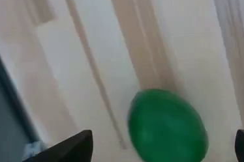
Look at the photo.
The green round fruit seen at (x=167, y=132) measures 3.3 inches across.
The photo places the green round fruit seen at (x=167, y=132) at a depth of 7.1 inches.
